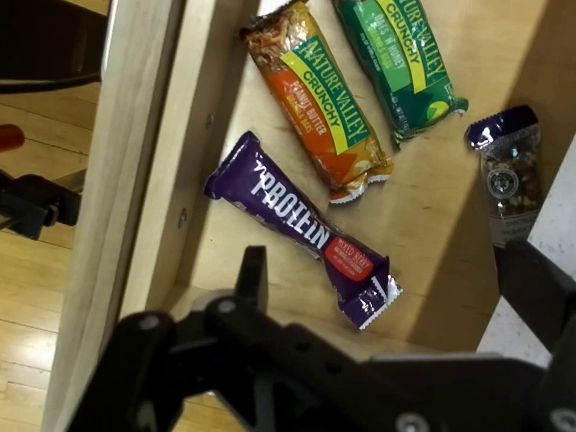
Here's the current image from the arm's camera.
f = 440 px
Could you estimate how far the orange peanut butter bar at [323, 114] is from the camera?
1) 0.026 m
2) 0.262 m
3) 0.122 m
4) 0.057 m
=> 2
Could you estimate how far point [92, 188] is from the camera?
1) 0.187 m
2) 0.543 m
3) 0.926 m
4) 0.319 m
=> 1
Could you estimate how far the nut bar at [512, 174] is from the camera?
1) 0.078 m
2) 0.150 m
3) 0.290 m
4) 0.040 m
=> 3
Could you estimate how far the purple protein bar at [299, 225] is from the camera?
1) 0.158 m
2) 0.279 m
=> 2
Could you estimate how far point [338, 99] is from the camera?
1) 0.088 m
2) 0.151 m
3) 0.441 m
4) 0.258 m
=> 4
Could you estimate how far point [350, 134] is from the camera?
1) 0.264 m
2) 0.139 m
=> 1
